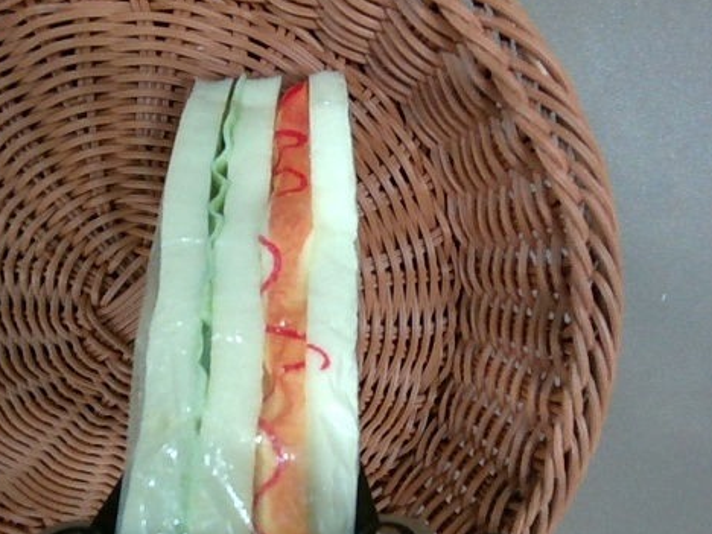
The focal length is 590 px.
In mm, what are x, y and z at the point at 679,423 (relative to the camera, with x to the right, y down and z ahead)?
(132, 64, 249)

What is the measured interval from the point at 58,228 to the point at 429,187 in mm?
129

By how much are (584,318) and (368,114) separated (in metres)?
0.09

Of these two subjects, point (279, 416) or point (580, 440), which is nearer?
point (279, 416)

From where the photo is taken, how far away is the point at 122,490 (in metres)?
0.12

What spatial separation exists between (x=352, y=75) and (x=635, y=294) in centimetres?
13.7

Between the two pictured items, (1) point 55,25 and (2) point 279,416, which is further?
(1) point 55,25

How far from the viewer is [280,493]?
119 mm

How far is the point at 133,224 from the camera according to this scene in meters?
0.20

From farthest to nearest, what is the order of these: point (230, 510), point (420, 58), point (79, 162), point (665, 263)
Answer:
1. point (665, 263)
2. point (79, 162)
3. point (420, 58)
4. point (230, 510)

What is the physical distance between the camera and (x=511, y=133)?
0.16 meters

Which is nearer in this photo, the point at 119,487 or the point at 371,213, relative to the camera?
the point at 119,487

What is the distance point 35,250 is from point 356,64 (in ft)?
0.42

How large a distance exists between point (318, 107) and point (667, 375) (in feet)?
0.59

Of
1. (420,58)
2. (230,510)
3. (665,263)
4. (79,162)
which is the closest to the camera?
(230,510)

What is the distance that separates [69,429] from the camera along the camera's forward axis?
22.0 centimetres

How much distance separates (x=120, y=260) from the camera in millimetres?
205

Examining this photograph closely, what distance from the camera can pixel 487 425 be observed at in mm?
206

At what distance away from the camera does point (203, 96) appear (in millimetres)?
162

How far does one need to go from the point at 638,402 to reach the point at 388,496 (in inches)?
4.26

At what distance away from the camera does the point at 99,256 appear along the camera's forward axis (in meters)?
0.20

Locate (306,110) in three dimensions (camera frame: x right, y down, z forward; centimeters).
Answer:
(-1.3, -4.3, 15.9)

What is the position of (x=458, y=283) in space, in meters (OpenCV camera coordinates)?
(0.036, 0.006, 0.211)
